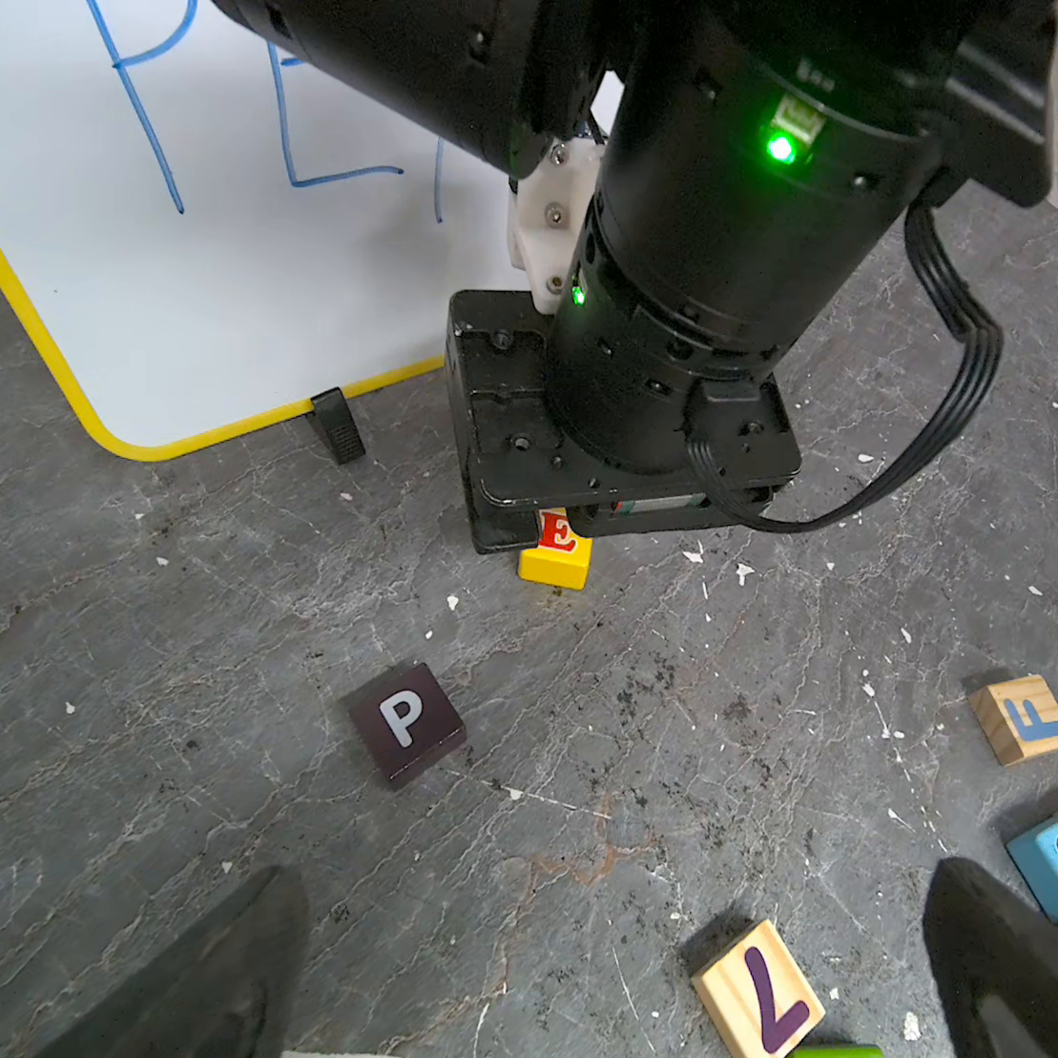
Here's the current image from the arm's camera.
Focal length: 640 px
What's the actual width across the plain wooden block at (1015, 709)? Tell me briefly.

The physical width of the plain wooden block at (1015, 709) comes out to 3.3 cm.

